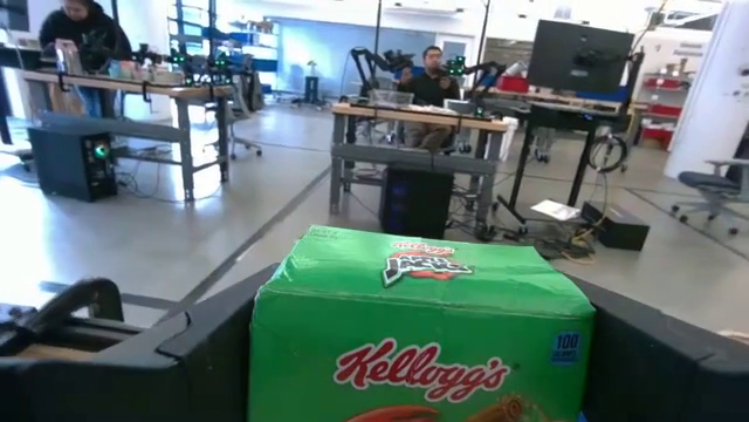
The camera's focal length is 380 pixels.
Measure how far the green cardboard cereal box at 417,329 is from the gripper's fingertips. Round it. around 3 centimetres
